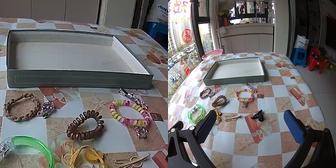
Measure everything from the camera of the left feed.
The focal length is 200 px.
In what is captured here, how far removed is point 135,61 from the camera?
1.521ft

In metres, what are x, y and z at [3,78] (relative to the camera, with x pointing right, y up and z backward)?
(-0.147, 0.013, -0.348)

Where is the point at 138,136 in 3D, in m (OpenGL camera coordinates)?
(0.088, -0.076, -0.296)

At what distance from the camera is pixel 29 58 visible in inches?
16.58

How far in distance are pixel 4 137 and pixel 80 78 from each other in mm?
172

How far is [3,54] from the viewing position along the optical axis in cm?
43.0

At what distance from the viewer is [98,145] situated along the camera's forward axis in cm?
26.3

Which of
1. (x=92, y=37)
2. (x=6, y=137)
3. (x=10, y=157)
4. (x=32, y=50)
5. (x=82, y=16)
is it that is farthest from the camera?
(x=82, y=16)

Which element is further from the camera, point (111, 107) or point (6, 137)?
point (111, 107)

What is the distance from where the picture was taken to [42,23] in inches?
26.05

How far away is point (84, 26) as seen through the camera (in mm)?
691

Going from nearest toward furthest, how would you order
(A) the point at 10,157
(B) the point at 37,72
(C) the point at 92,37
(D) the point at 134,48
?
(A) the point at 10,157 → (B) the point at 37,72 → (C) the point at 92,37 → (D) the point at 134,48

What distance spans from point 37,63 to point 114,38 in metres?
0.26

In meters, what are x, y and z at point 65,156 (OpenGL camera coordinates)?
(-0.020, -0.090, -0.235)

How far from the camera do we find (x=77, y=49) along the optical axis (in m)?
0.50

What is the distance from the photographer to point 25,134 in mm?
250

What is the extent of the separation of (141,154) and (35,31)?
1.259 ft

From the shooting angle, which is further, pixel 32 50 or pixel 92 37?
pixel 92 37

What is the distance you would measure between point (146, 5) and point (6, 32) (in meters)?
1.44

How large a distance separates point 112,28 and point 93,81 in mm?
439

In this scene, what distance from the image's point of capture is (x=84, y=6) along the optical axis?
166.0 cm

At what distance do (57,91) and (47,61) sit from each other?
103mm

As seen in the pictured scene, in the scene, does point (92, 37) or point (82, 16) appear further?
point (82, 16)
